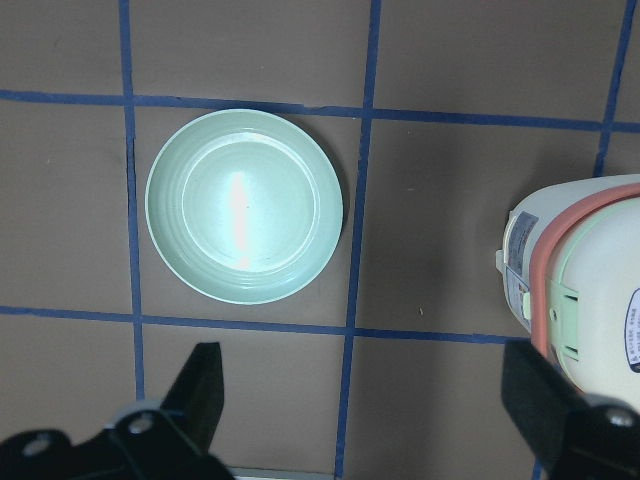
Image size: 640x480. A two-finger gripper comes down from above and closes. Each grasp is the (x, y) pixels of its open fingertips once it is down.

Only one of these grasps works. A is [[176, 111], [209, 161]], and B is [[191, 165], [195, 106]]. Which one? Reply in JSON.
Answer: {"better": "A", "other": "slips"}

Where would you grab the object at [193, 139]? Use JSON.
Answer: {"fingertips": [[190, 111], [211, 148]]}

